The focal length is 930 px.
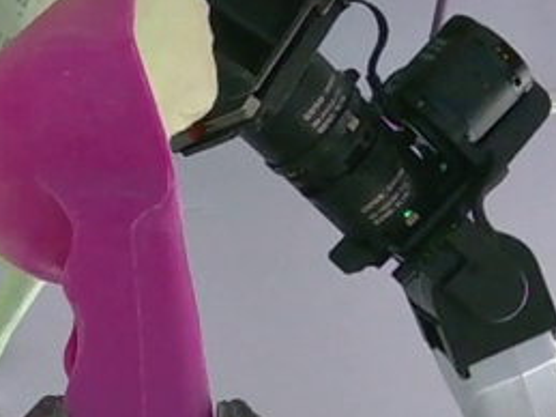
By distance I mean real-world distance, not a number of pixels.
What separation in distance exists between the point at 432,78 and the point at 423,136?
0.03 m

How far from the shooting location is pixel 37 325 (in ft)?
2.68

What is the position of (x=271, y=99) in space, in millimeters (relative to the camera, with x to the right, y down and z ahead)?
(-5, -49, 433)

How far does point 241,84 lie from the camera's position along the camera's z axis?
39.3 centimetres

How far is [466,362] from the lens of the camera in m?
0.50

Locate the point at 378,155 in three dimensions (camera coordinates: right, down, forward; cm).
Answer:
(4.8, -2.5, 47.8)

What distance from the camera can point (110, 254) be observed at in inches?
5.88

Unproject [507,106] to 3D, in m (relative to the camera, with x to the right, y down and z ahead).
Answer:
(0.114, -0.050, 0.492)

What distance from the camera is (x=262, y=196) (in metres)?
0.83

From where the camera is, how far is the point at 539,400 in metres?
0.50

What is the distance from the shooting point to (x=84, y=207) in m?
0.16

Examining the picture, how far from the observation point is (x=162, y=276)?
146 millimetres

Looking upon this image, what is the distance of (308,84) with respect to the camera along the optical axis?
1.489ft

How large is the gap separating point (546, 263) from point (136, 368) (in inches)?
30.38

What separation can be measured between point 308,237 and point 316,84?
393 mm
